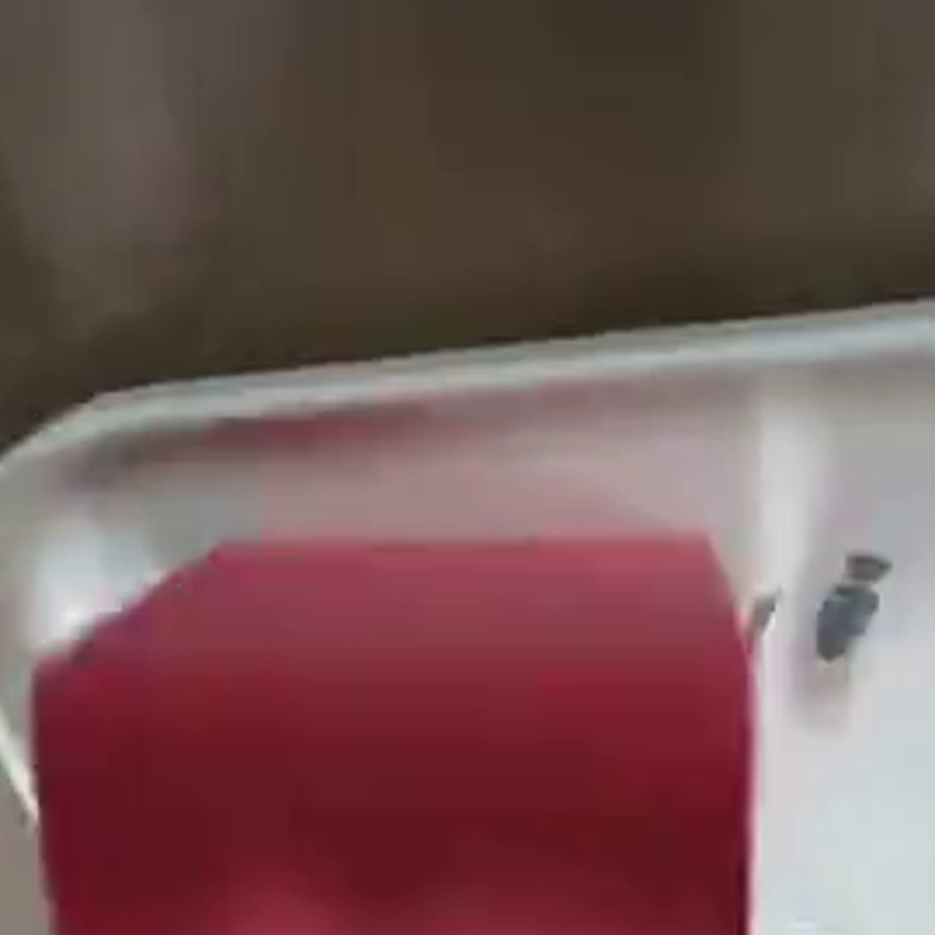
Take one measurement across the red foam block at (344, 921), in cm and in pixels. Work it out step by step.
Physical span: about 5.8 cm
Edge pixels: (57, 921), (749, 921)
Span in the image = 749 - 57 = 692 px
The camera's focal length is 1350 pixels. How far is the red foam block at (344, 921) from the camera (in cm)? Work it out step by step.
Depth = focal length * physical span / span in the image = 1350 * 5.8 / 692 = 11.3 cm
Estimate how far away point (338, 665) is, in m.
0.112
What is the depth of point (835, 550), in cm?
16.2
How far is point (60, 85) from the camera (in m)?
0.138
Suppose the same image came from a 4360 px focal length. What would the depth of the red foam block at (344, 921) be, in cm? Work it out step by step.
Depth = focal length * physical span / span in the image = 4360 * 5.8 / 692 = 36.5 cm
